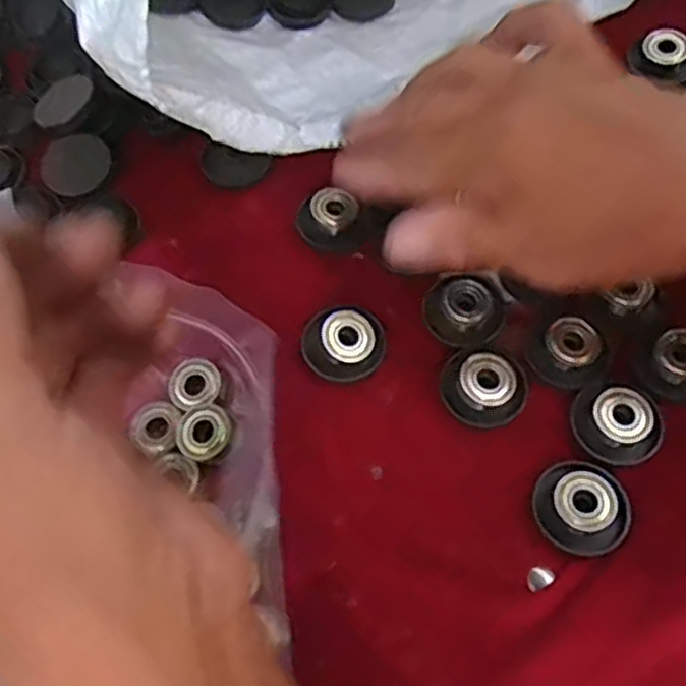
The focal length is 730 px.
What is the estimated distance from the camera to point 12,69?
0.371 m

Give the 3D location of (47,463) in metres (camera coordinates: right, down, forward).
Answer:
(-0.056, 0.023, 0.138)

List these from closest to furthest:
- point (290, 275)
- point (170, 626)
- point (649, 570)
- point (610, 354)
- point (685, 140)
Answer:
point (170, 626), point (685, 140), point (649, 570), point (610, 354), point (290, 275)

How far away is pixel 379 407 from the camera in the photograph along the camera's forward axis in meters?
0.285

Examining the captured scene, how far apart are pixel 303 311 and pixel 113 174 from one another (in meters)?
0.113

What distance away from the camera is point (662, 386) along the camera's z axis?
0.279m

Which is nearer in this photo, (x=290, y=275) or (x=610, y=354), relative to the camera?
(x=610, y=354)

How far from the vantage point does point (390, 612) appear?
253 millimetres

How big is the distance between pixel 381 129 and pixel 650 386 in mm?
143

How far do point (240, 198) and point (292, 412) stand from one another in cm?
11.0

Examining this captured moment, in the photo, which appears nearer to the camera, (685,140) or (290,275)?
(685,140)

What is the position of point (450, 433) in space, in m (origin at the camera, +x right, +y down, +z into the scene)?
(0.041, 0.035, 0.281)

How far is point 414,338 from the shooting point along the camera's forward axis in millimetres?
299

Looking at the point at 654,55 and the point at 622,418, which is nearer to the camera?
the point at 622,418

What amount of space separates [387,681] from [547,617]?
5.8cm

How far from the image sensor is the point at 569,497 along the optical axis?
25.4 centimetres

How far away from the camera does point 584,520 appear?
25.1 cm

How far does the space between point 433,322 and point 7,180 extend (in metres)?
0.209

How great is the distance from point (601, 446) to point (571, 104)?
0.122 m

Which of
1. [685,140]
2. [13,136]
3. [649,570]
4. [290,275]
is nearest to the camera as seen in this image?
[685,140]

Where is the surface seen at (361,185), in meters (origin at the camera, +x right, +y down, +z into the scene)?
(0.007, -0.061, 0.283)

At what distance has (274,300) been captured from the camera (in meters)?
0.316

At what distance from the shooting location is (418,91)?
27.6cm
